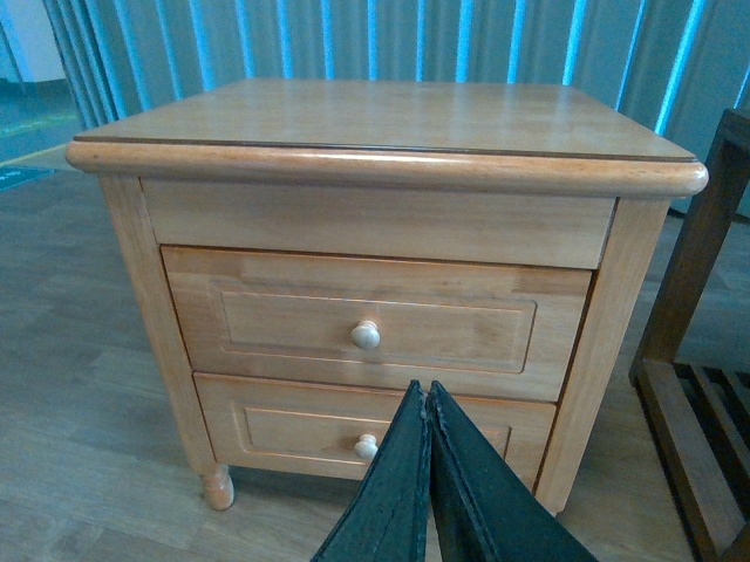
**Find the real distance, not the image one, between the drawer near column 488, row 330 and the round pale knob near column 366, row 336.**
4.2 inches

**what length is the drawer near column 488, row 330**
14.3 inches

